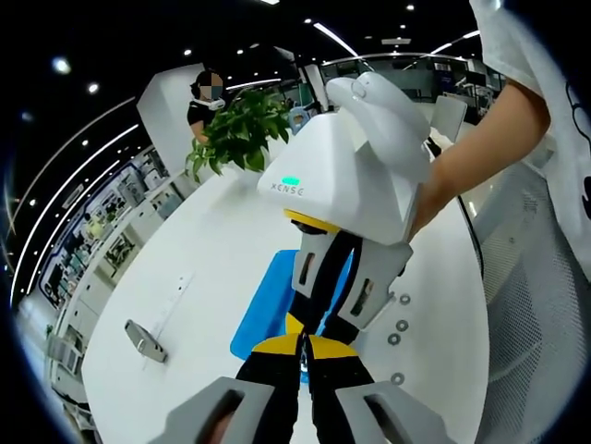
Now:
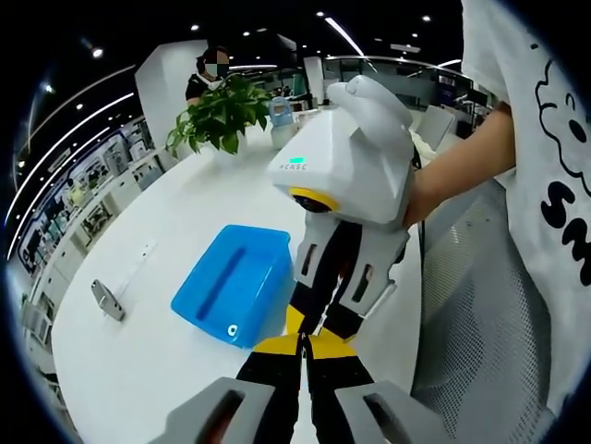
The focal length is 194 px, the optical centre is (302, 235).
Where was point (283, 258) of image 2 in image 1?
hidden
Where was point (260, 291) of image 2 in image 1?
hidden
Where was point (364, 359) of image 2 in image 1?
[438, 370]
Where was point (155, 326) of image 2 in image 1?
[205, 367]
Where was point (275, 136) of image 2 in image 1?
hidden
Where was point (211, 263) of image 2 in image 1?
[265, 295]
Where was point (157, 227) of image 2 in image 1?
[189, 256]
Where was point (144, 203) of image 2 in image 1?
[170, 232]
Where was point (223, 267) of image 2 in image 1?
[276, 297]
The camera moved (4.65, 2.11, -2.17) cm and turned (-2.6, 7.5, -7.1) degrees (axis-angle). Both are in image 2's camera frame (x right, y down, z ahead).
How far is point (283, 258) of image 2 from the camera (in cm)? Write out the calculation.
In image 1: hidden, so can't triangulate
Depth ≈ 27.5 cm
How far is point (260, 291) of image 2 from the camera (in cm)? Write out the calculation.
In image 1: hidden, so can't triangulate
Depth ≈ 22.9 cm
